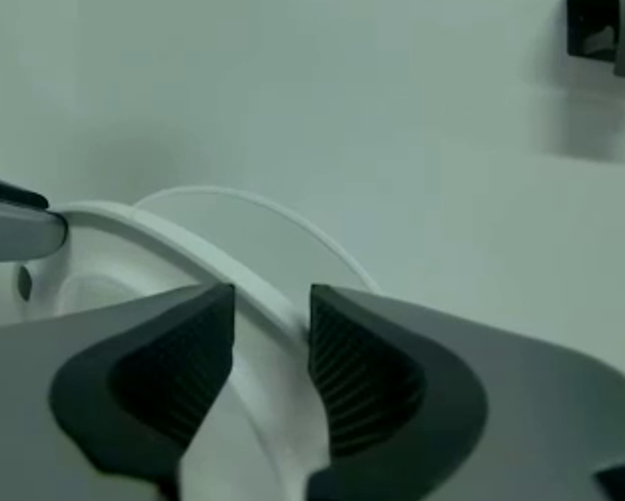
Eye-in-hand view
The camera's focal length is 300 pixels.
Prompt: Which of point (413, 63) or point (87, 21) is the shorter distance from the camera?
Response: Point (413, 63)

Prompt: Compute the depth of point (465, 287) in camera coordinates. Measure in cm. Roughly is fine.
Response: 48 cm

Prompt: Is the separation between point (277, 177) and the camera under 70 cm?
Response: Yes

